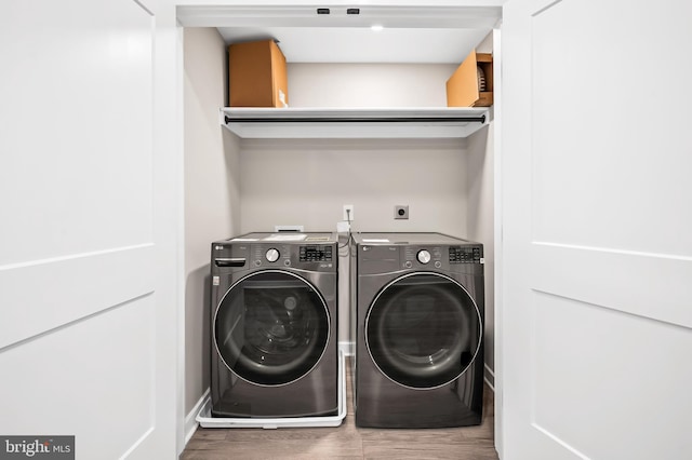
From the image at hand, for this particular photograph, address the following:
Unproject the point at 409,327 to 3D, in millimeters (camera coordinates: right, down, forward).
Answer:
(311, 481, 1685)

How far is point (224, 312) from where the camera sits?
1.68m

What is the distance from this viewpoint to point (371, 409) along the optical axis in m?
1.70

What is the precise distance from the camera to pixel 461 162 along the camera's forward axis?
2.53m

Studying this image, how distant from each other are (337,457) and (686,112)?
1.71 metres

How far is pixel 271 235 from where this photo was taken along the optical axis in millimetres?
2141

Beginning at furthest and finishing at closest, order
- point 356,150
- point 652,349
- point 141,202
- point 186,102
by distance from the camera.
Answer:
1. point 356,150
2. point 186,102
3. point 141,202
4. point 652,349

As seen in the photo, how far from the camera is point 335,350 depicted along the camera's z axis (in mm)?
1722

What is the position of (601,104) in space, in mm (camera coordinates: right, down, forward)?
(748, -368, 1003)

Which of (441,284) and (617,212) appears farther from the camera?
(441,284)

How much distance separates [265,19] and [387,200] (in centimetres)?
143

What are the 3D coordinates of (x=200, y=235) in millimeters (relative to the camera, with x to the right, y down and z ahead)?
(-762, 31, 1796)

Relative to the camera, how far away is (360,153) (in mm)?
2516

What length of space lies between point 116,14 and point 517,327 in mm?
1711

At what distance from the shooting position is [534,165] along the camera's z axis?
1.22m

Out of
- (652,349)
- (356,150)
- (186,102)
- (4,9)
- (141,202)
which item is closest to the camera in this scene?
(4,9)

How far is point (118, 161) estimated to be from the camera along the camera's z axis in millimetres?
1031

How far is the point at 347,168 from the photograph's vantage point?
252 cm

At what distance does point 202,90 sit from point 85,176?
1095mm

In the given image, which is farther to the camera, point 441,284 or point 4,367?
point 441,284

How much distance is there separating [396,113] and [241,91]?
0.97m

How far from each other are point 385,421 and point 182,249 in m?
1.27

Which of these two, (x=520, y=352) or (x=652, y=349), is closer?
(x=652, y=349)
